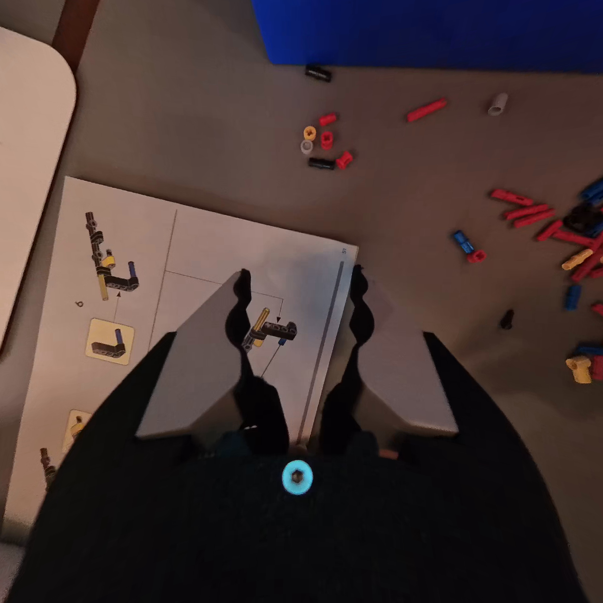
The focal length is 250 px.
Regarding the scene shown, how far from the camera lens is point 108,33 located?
16.0 cm

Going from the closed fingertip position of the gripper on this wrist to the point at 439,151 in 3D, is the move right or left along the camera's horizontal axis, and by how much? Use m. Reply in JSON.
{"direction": "right", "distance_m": 0.086}

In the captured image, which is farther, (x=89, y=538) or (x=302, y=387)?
(x=302, y=387)

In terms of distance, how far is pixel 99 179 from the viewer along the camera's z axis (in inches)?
6.51

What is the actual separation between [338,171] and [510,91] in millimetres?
114

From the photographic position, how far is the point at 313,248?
0.531 feet

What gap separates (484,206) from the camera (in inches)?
6.24

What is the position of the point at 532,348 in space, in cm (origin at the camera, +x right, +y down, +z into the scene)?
(14.8, 3.0, 16.2)

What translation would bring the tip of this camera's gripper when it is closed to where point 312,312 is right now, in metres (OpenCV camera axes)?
(0.007, 0.022, 0.012)

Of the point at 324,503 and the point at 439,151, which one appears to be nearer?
the point at 324,503

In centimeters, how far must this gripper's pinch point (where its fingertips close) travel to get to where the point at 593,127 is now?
19.9

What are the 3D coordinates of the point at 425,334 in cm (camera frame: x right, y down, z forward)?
(4.5, 1.2, 9.2)

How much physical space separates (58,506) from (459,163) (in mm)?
220

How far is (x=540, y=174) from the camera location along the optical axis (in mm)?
156

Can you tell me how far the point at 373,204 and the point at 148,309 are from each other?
0.530 ft

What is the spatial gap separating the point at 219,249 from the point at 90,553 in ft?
0.476

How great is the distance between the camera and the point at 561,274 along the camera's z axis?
0.159m

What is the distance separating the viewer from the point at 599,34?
0.409 feet

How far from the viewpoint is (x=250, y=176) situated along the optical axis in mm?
162

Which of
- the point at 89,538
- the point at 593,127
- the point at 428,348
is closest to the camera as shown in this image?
the point at 89,538

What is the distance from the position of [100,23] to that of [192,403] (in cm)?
24.3

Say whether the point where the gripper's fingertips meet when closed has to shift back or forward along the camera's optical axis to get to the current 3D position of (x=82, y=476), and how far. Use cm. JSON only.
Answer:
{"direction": "back", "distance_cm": 10.0}

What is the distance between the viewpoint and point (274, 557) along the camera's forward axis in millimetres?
40

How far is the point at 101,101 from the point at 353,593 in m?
0.252

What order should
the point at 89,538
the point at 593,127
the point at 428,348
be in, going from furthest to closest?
the point at 593,127 > the point at 428,348 > the point at 89,538

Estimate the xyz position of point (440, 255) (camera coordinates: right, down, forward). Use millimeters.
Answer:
(88, -29, 161)
